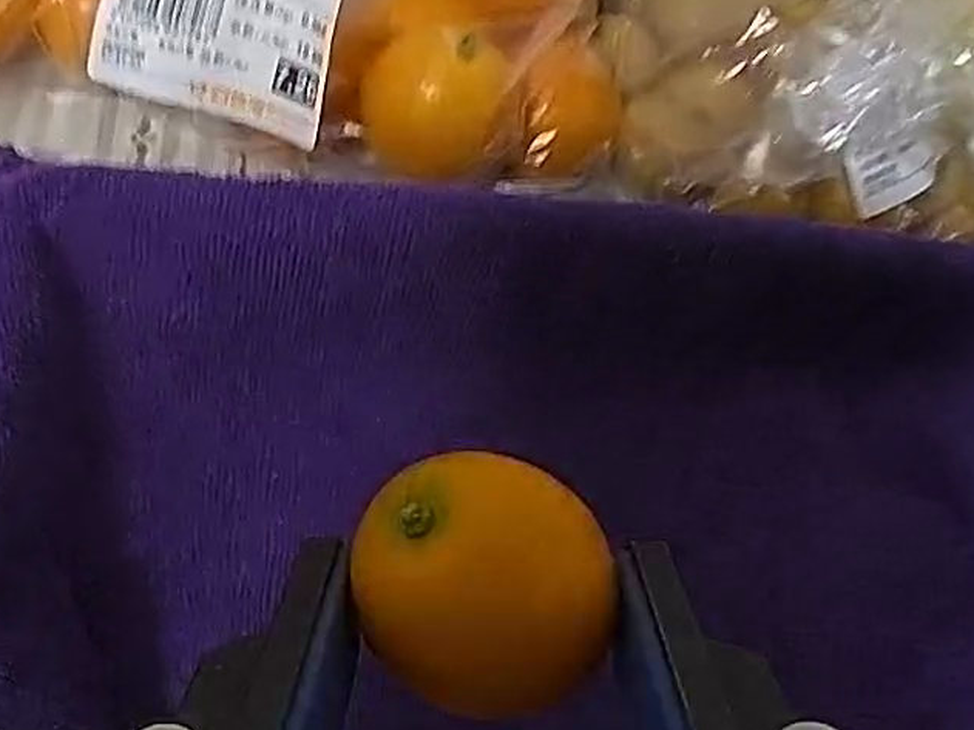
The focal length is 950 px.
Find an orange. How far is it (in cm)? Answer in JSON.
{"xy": [485, 588], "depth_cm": 9.9}
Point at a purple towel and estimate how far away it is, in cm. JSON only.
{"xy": [931, 477], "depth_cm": 19.6}
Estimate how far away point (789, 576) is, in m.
0.178
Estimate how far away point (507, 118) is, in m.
0.193
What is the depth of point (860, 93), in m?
0.205
